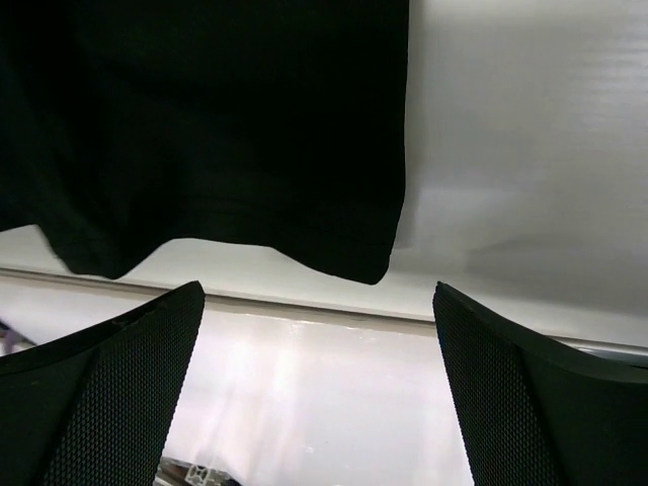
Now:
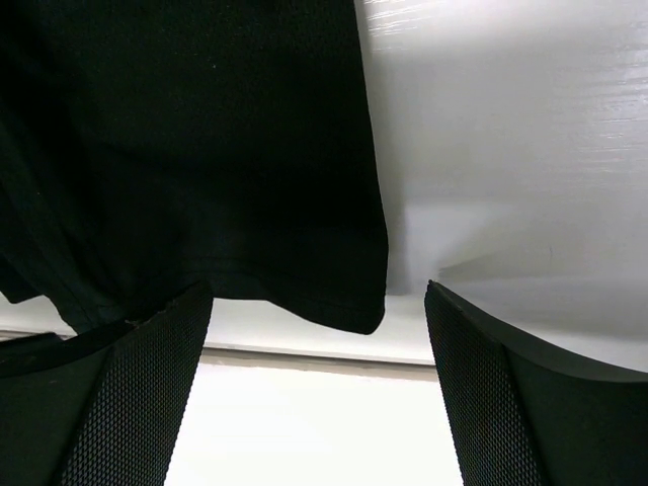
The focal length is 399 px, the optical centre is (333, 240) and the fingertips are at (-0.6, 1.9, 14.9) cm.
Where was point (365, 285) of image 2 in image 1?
[375, 235]
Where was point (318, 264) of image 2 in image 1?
[326, 212]
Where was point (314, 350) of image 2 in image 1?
[306, 300]
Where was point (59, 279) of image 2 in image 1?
[49, 208]
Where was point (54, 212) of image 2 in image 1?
[42, 133]
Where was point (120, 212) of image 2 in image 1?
[117, 140]
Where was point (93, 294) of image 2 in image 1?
[85, 226]
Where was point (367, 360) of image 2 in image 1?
[359, 313]
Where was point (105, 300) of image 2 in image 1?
[98, 233]
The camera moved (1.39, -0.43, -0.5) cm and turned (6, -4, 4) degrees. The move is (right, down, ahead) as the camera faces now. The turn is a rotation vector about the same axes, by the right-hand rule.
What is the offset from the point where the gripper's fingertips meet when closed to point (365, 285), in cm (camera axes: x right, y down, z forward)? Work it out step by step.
Same point in image 1: (375, 235)
Lens distortion: small
Without the rotation = (375, 235) rotated by (-6, 4, -4) degrees = (405, 273)
Shift in x = 405 − 365 = 40 px
Pixels from centre = 405 − 333 = 72 px
Depth = (focal length × move right − pixels from centre × move ahead) ÷ shift = (399 × 1.39 − 72 × (-0.5)) ÷ 40 = (554.61 − (-36)) ÷ 40 = 590.61 ÷ 40 = 14.8 cm
Right of the camera = (x − centre x) × depth ÷ focal length = (365 − 333) × 14.8 ÷ 399 = 1.2 cm
Down from the camera = (y − centre y) × depth ÷ focal length = (285 − 240) × 14.8 ÷ 399 = 1.7 cm
Offset = (right, down, depth) − fingertips = (1.2, 1.7, 14.8) − (-0.6, 1.9, 14.9) = (1.8, -0.2, -0.1) cm
Between the fingers? yes
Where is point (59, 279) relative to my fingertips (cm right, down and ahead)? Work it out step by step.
Same point in image 1: (49, 208)
Lens distortion: small
Without the rotation = (49, 208) rotated by (-6, 4, -4) degrees = (89, 268)
Shift in x = 89 − 59 = 30 px
Pixels from centre = 89 − 333 = -244 px
Depth = (focal length × move right − pixels from centre × move ahead) ÷ shift = (399 × 1.39 − (-244) × (-0.5)) ÷ 30 = (554.61 − 122) ÷ 30 = 432.61 ÷ 30 = 14.4 cm
Right of the camera = (x − centre x) × depth ÷ focal length = (59 − 333) × 14.4 ÷ 399 = -9.9 cm
Down from the camera = (y − centre y) × depth ÷ focal length = (279 − 240) × 14.4 ÷ 399 = 1.4 cm
Offset = (right, down, depth) − fingertips = (-9.9, 1.4, 14.4) − (-0.6, 1.9, 14.9) = (-9.3, -0.5, -0.5) cm
Between the fingers? no
